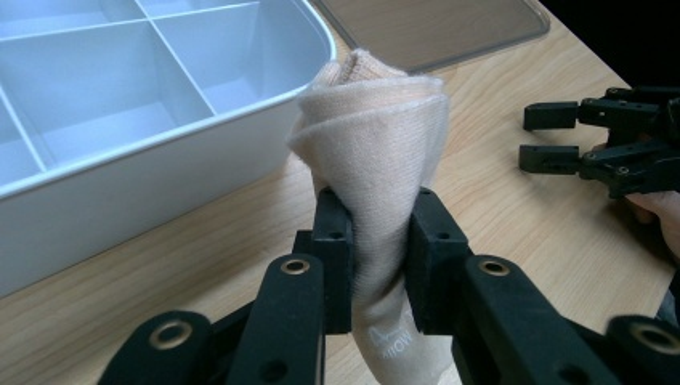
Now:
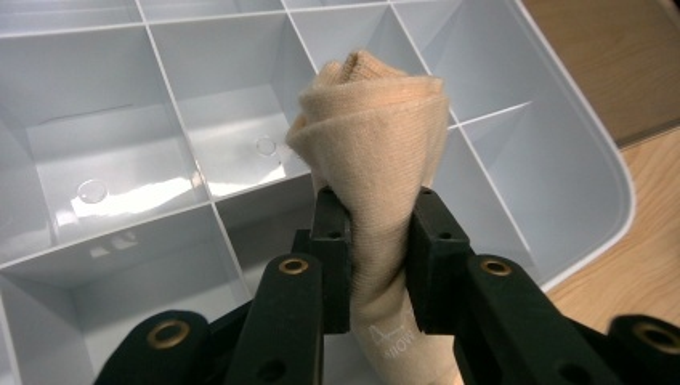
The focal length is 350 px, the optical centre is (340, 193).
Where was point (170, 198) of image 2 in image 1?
out of view
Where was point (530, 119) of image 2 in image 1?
[264, 21]
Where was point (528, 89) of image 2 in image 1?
out of view
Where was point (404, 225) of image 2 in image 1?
moved
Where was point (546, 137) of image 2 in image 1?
[278, 33]
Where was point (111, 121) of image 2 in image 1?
out of view
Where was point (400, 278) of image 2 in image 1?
moved
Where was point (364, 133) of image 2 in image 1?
moved
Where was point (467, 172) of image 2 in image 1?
[172, 70]
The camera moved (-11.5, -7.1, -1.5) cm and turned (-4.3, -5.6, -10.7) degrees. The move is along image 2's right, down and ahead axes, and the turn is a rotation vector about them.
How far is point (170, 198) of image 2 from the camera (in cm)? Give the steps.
Same point in image 1: out of view, so can't triangulate
Estimated depth ~ 16.9 cm
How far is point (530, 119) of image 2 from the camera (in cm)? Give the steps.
Same point in image 1: (264, 21)
Lens distortion: small
Without the rotation = (264, 21) rotated by (4.3, 5.6, 10.7) degrees = (333, -19)
Disparity in x = 333 - 530 = -197 px
Pixels from centre = 333 - 340 = -7 px
Depth = (focal length * move right - pixels from centre * move ahead) / disparity = (350 * (-11.5) - (-7) * (-1.5)) / (-197) = (-4025 - 10.5) / (-197) = -4035.5 / (-197) = 20.5 cm
